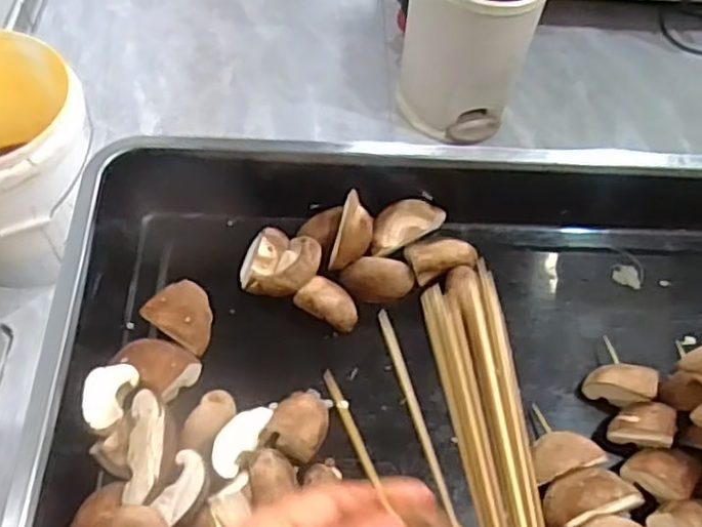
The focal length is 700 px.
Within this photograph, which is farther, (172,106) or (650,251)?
(172,106)

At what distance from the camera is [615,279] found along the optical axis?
1.808 feet

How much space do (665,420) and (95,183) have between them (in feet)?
1.366

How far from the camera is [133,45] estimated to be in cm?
162.4

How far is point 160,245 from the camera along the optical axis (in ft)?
1.765

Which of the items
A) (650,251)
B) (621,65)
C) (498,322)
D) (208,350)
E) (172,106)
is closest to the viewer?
(498,322)

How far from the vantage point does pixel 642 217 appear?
605 millimetres

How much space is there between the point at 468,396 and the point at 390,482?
0.064 metres

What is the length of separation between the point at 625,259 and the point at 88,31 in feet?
4.789

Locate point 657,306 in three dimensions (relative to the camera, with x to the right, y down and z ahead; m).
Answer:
(0.236, 0.033, 0.539)

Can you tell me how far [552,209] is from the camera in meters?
0.602

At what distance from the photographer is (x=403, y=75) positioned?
1487 mm

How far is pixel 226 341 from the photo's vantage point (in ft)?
1.658

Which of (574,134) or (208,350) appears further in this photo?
(574,134)

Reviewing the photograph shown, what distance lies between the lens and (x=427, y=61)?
4.527ft

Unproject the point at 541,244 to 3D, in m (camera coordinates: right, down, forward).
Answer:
(0.154, -0.015, 0.565)

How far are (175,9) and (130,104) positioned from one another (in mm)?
293

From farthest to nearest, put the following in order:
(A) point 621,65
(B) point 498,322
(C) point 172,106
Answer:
(A) point 621,65 > (C) point 172,106 > (B) point 498,322

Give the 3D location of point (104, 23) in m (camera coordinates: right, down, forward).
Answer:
(-0.579, -0.564, 1.643)

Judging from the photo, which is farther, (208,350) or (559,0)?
(559,0)

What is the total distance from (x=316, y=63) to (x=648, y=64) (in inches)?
30.64

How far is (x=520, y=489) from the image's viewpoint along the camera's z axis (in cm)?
29.1

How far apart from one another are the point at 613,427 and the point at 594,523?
75mm
